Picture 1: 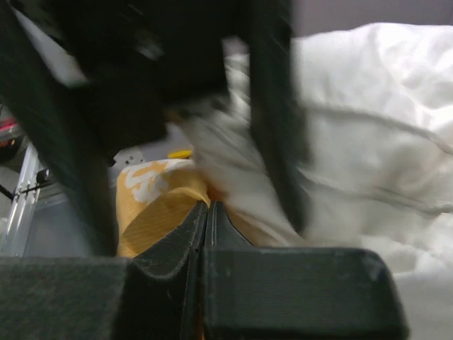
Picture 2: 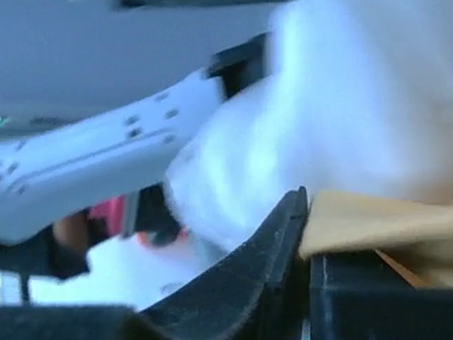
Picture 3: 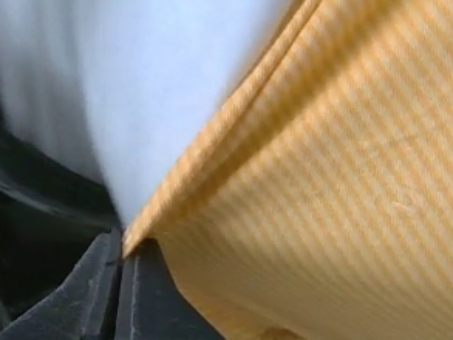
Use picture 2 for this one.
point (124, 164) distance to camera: 43cm
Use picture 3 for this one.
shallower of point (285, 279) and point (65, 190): point (285, 279)
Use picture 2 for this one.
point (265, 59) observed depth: 42cm
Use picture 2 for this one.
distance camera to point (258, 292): 8cm
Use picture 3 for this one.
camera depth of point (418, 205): 11cm
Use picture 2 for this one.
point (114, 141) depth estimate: 43cm
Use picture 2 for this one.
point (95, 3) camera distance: 67cm
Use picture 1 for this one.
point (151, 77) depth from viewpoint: 16cm
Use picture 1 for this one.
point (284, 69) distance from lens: 13cm
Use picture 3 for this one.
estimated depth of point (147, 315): 9cm
